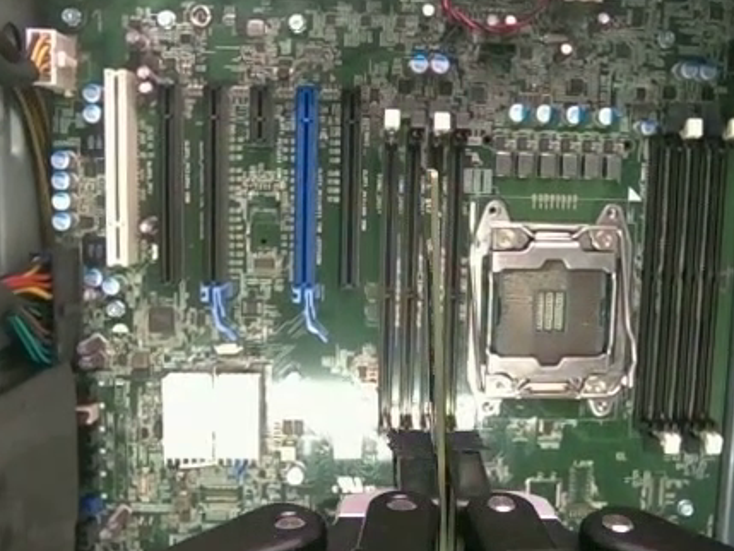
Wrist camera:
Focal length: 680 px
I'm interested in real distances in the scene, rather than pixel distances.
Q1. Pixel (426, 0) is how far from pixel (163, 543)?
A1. 0.288 metres.

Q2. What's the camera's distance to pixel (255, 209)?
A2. 0.316 metres.

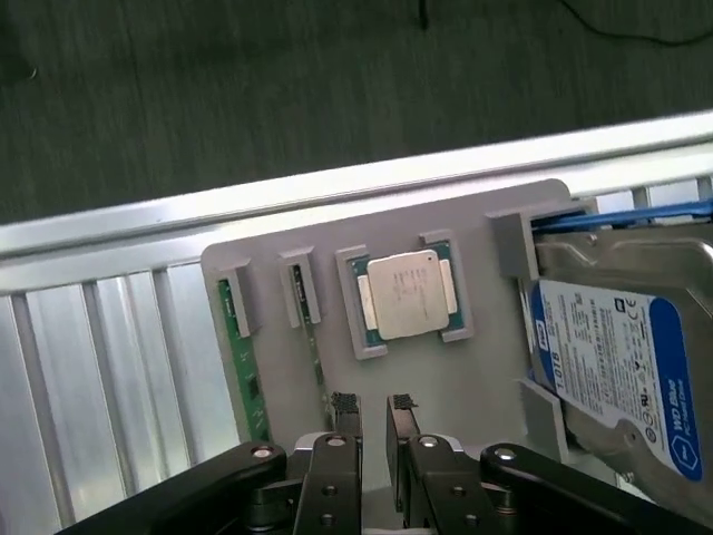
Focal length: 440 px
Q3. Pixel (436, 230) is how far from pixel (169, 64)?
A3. 1.048 metres.

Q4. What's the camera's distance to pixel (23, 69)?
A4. 1.019 metres.

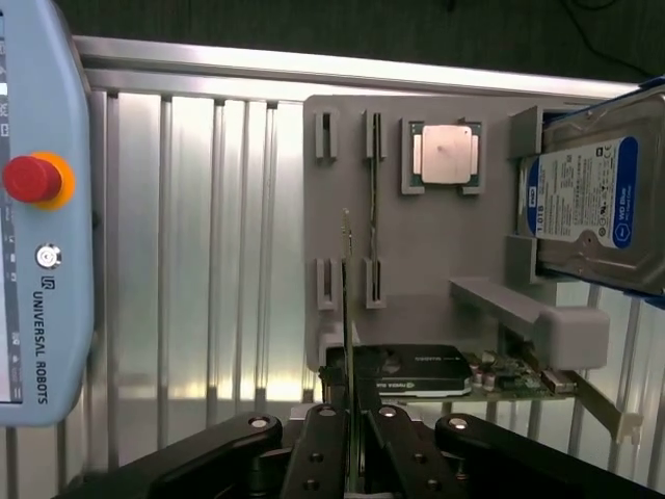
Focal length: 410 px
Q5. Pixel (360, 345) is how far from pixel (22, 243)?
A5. 0.242 metres.

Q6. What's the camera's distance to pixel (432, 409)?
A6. 0.347 metres.

